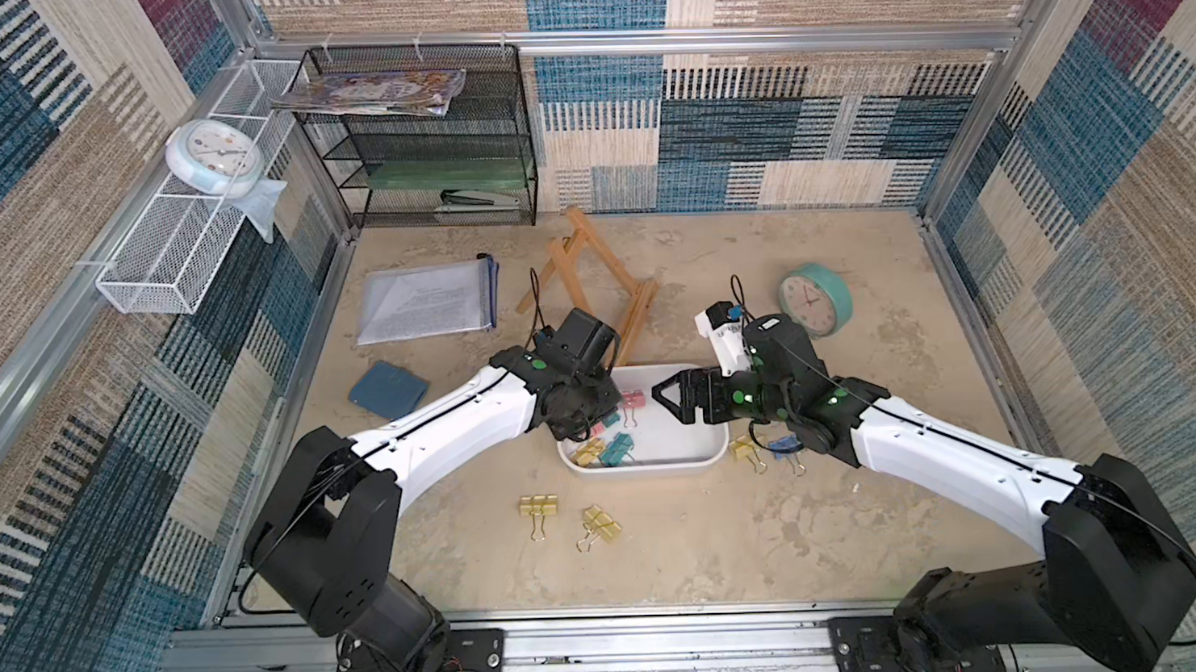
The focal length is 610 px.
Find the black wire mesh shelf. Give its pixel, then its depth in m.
(474, 162), 1.150 m
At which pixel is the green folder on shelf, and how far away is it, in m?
(482, 175), 1.024 m
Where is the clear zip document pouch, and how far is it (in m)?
(460, 296), 1.089 m
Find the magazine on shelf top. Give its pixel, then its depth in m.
(363, 92), 0.891 m
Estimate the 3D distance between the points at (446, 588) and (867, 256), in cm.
90.4
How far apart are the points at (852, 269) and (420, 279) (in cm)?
80.1
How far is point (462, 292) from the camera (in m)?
1.106
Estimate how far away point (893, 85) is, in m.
1.053
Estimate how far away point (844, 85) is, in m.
1.052
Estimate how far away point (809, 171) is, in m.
1.194
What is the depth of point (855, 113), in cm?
109.5
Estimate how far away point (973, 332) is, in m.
1.092
